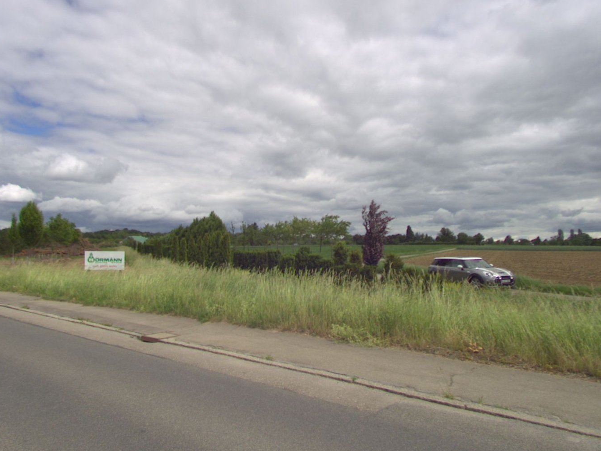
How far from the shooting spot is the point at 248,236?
148 ft

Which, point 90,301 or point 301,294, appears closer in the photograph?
point 301,294

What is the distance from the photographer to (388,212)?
24395mm

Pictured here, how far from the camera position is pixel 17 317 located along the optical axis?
32.9ft

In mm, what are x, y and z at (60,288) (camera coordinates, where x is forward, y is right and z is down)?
(13977, -7785, 1972)

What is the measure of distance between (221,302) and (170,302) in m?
1.40

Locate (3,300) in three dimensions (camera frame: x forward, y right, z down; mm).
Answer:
(13059, -9093, 2222)

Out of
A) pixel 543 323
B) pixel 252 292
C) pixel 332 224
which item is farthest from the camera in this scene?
pixel 332 224

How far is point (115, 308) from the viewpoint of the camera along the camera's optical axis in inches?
436

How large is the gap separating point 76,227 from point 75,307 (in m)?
59.3

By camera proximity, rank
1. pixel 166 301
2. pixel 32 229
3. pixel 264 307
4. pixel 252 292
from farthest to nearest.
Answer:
pixel 32 229
pixel 166 301
pixel 252 292
pixel 264 307

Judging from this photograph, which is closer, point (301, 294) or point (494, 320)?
point (494, 320)

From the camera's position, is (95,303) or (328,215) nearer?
(95,303)

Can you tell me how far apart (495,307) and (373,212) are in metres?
16.9

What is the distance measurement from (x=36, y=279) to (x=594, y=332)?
1771cm

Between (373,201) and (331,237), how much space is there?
20.1 feet

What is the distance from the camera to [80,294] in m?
13.1

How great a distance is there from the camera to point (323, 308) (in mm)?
8290

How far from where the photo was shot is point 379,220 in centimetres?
2446

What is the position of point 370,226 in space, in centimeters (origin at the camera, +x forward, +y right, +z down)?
(2416, 368, 6)

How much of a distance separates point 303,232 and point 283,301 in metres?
24.3

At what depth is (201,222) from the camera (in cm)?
6479

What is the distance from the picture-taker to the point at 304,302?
8.69m
